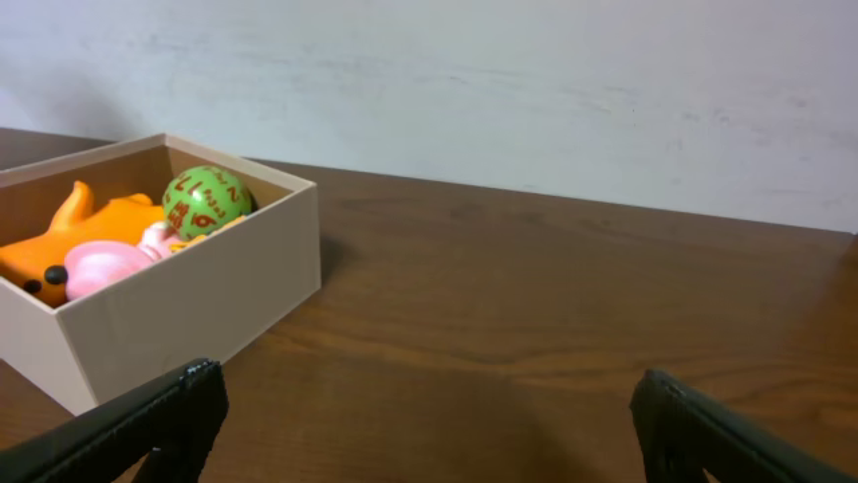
[INFO] gripper nearer the orange toy located at 31,256 vs the pink toy located at 102,262: pink toy
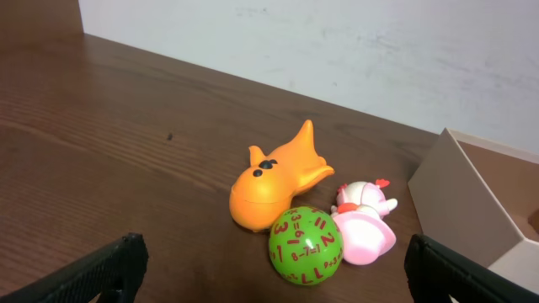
[INFO] gripper nearer the green ball located at 306,238 vs the fish located at 283,173: green ball
